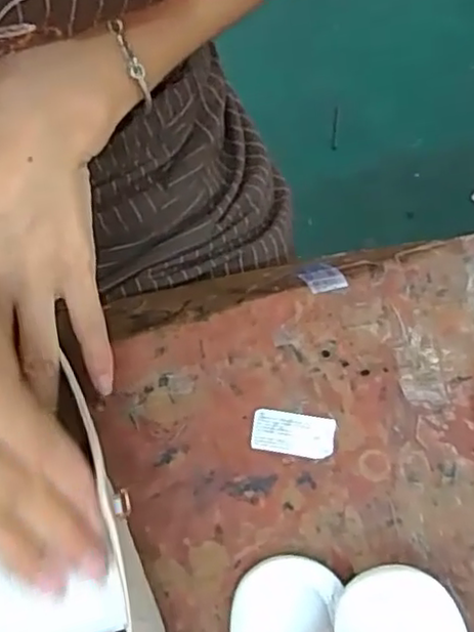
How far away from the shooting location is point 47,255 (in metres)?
0.29

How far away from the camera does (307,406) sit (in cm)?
33.7

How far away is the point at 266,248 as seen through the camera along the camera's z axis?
44.3 centimetres

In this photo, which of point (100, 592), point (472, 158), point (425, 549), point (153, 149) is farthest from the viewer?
point (472, 158)

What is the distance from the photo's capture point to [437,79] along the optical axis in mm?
1305

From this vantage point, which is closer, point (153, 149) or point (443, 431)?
point (443, 431)

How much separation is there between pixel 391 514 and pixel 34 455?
172 millimetres

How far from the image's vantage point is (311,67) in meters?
1.28

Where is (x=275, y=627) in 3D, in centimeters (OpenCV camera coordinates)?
(1.7, 13.8, 29.6)

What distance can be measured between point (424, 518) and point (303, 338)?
0.10 metres

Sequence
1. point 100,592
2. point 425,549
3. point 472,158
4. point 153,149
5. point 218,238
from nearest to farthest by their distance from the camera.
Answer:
point 100,592 < point 425,549 < point 153,149 < point 218,238 < point 472,158

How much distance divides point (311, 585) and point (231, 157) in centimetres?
27.6

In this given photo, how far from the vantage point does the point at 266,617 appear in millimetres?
297

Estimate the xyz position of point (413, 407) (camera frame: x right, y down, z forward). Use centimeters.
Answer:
(8.8, 4.6, 34.0)

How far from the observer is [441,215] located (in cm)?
121.0

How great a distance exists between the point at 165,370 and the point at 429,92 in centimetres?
111.6

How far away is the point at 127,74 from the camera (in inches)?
11.57

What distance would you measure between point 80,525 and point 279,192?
29.9 centimetres

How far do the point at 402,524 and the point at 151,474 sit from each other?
4.80 inches

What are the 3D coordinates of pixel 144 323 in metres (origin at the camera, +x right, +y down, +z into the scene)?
(-0.049, 0.004, 0.350)

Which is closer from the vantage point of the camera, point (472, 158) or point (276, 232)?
point (276, 232)

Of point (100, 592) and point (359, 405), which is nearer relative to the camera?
point (100, 592)

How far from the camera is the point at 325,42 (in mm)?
1306
